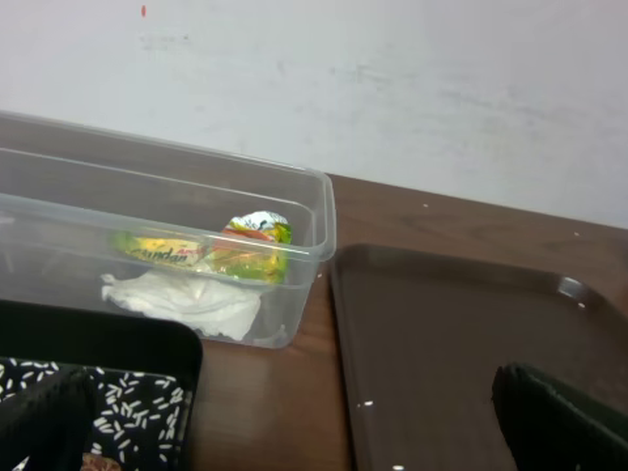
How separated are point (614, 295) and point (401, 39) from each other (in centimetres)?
39.2

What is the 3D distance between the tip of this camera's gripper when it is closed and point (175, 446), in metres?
0.18

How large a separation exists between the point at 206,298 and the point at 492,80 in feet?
1.56

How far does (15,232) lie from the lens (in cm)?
25.3

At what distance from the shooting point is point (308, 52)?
53.5 centimetres

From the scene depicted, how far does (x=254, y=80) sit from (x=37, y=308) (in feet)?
1.31

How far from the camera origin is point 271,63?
0.54m

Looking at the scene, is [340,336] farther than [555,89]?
No

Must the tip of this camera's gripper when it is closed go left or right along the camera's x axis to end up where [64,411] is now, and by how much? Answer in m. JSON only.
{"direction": "left", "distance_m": 0.044}

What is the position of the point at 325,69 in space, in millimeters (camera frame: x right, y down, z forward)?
(13, -213, 547)

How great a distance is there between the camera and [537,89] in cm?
56.4

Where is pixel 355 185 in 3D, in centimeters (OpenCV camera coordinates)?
(5.7, -7.1, 60.5)

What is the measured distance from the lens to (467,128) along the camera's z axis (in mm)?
589

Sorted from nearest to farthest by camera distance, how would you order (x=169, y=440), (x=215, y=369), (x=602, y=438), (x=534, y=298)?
(x=602, y=438) → (x=169, y=440) → (x=215, y=369) → (x=534, y=298)

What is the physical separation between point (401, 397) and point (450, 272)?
0.19 metres

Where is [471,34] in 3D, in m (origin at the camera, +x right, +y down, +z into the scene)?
(0.193, -0.247, 0.529)

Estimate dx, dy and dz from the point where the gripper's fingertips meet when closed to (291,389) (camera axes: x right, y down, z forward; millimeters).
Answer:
(-11, 72, 196)

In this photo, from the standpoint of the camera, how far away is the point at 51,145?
0.35 metres

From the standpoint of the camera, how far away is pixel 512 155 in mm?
611

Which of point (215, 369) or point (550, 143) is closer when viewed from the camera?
point (215, 369)

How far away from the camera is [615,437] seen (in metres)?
0.07

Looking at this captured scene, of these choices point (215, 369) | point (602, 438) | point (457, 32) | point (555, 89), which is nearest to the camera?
point (602, 438)

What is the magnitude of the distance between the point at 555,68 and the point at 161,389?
58.5 cm

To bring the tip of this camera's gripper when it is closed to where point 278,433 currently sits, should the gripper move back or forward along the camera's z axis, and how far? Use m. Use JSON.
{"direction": "forward", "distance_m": 0.167}

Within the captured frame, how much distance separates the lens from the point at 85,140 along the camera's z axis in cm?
35.3

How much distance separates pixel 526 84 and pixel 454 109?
0.308 feet

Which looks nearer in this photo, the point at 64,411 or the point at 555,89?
the point at 64,411
